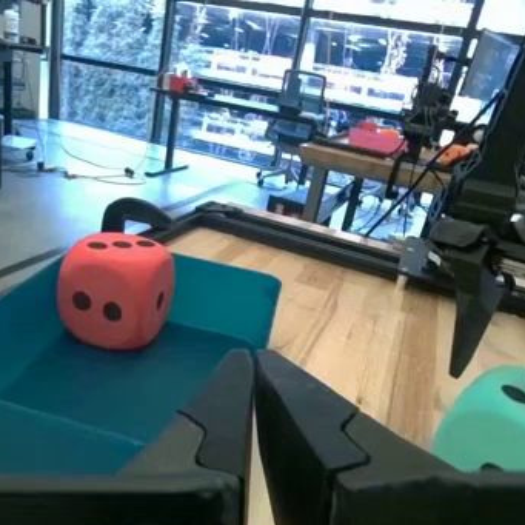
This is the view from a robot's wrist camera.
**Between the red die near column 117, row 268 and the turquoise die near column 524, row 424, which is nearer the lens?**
The turquoise die.

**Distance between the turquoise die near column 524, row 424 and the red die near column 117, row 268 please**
28.8 centimetres.

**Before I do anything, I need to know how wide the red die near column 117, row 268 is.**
9.9 centimetres.

